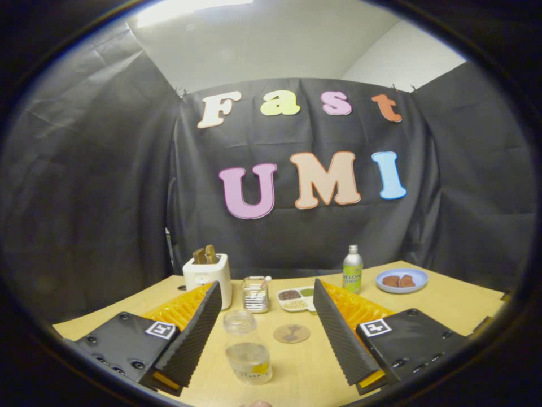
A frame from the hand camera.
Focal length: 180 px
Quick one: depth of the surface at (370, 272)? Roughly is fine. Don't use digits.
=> six hundred sixty-one millimetres
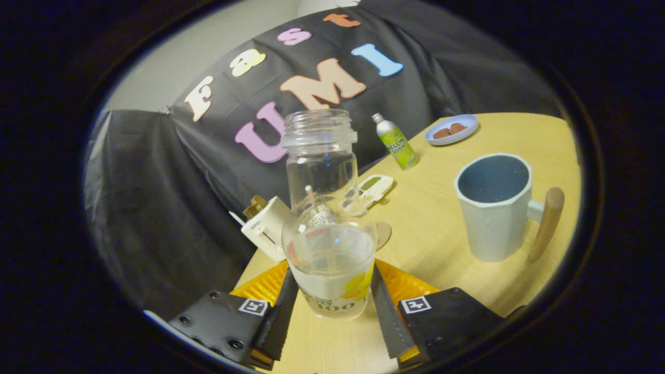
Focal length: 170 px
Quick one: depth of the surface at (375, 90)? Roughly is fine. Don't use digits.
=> six hundred seventy-eight millimetres
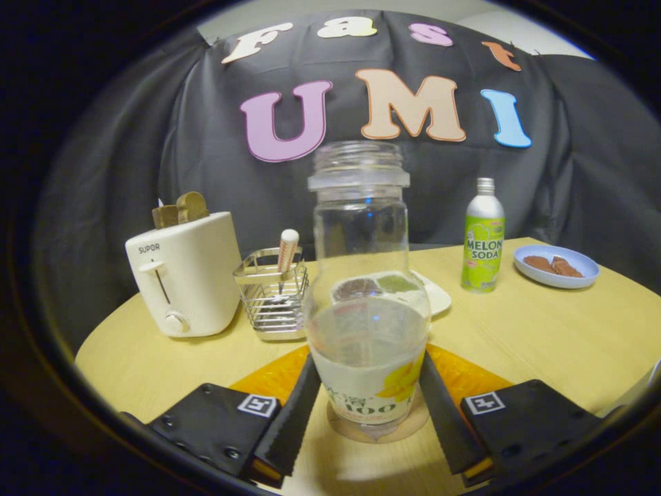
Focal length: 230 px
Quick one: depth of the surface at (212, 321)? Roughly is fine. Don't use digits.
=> two hundred fifty-six millimetres
